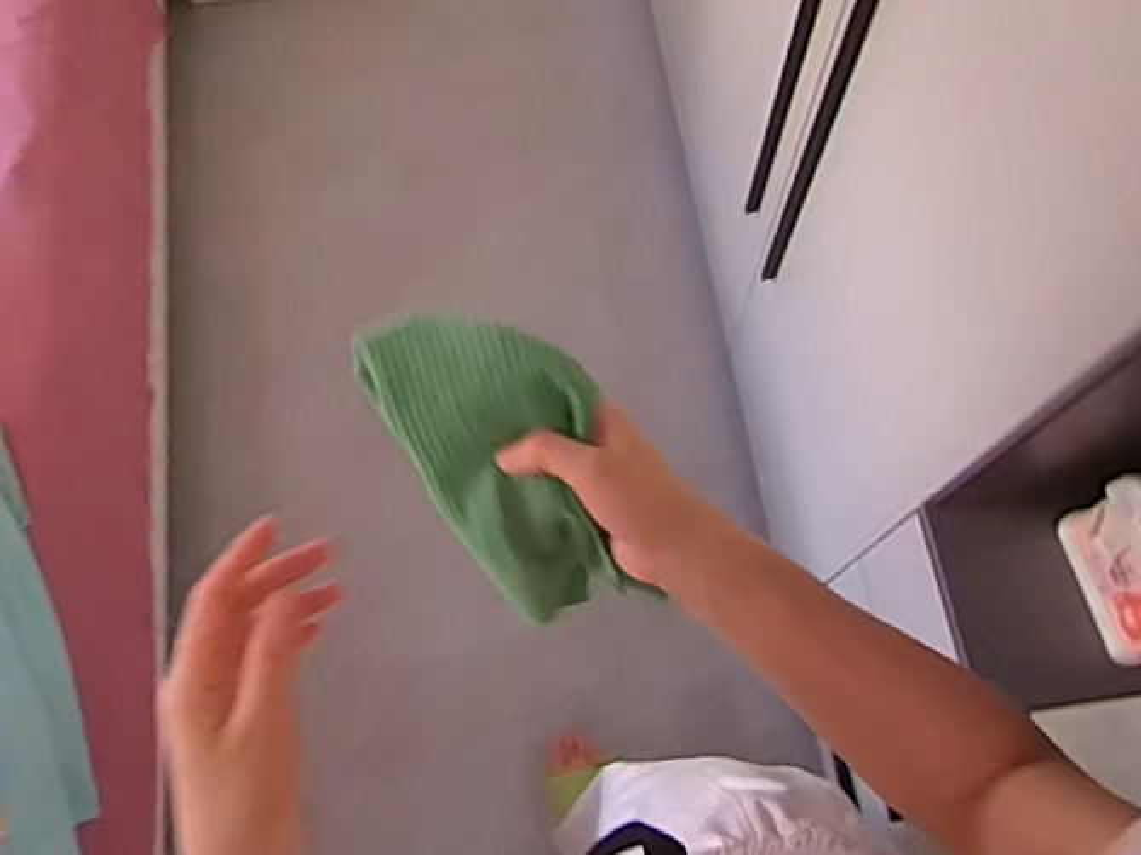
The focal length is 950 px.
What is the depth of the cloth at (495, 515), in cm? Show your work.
Opposite edges: (408, 318), (585, 601)
Physical size ≈ 17.7 cm
Apparent size = √((585 − 408)² + (601 − 318)²) = 334 px
Depth = focal length × physical size / apparent size = 950 × 17.7 / 334 = 50.3 cm
